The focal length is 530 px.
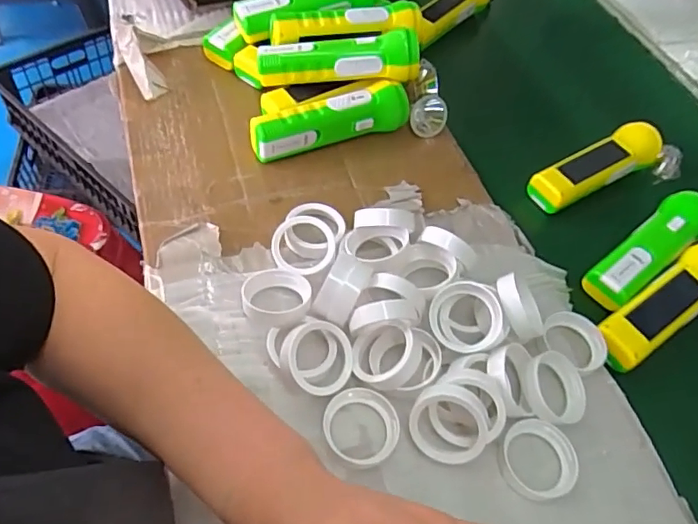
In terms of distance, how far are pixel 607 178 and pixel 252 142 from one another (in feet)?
1.128

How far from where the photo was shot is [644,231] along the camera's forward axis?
0.469 meters

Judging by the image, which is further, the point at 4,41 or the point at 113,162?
the point at 4,41

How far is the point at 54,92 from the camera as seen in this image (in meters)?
1.275

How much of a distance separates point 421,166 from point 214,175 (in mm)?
204

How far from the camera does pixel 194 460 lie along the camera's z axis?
26.4 cm

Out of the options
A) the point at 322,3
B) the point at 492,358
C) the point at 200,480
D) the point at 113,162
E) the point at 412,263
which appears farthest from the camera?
the point at 113,162

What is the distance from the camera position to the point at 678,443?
0.440m

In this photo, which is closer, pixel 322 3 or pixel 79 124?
pixel 322 3

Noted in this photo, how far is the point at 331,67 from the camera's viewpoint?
504 mm

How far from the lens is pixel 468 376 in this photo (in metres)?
0.359

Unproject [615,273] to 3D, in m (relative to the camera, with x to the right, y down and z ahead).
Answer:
(0.225, 0.010, 0.445)

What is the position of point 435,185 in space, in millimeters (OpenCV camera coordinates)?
(85, -75, 516)

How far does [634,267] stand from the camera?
0.448m

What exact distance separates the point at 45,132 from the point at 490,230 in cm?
100.0

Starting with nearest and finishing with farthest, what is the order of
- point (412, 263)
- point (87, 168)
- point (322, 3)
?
point (412, 263), point (322, 3), point (87, 168)

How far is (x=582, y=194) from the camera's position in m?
0.510

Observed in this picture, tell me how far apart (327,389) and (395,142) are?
289 mm

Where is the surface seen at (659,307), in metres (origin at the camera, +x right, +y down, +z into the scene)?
(0.248, 0.036, 0.422)

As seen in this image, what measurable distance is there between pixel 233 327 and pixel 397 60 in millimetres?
293

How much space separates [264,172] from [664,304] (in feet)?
1.200

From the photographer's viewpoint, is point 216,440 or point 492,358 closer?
point 216,440

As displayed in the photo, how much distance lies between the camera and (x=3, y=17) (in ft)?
4.549
